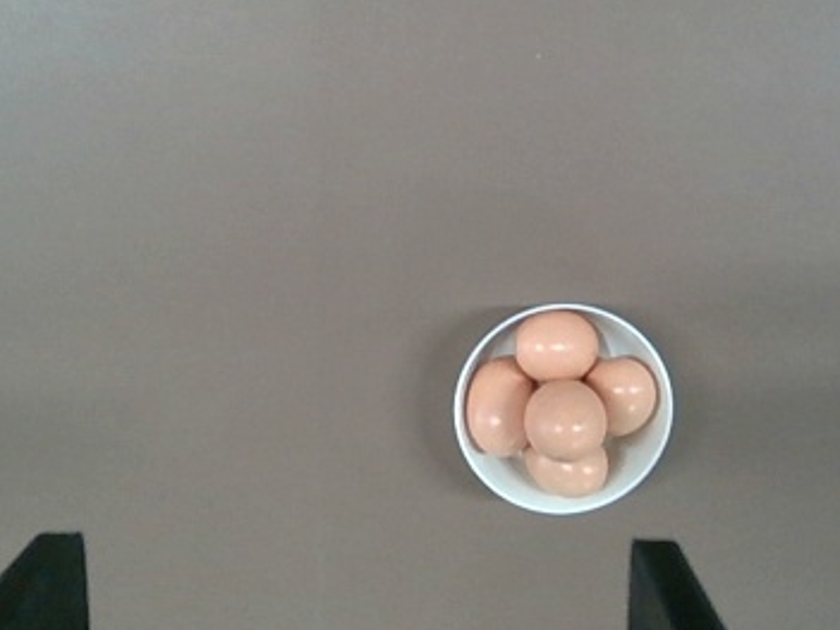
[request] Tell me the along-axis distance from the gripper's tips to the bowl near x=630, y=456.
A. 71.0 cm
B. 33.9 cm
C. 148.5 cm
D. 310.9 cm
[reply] B
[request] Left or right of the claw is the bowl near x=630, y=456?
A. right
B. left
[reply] A
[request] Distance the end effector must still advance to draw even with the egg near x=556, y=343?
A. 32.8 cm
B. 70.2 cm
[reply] A
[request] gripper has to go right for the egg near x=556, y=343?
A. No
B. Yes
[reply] B
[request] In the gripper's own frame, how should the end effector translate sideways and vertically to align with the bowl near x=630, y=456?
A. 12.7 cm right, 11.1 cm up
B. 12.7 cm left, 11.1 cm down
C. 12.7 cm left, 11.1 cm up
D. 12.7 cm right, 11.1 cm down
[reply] D
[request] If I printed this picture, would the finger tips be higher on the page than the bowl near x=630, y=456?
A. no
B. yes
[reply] A
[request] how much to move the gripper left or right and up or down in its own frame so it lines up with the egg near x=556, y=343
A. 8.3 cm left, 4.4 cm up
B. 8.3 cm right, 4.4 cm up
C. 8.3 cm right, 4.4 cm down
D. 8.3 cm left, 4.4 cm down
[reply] C
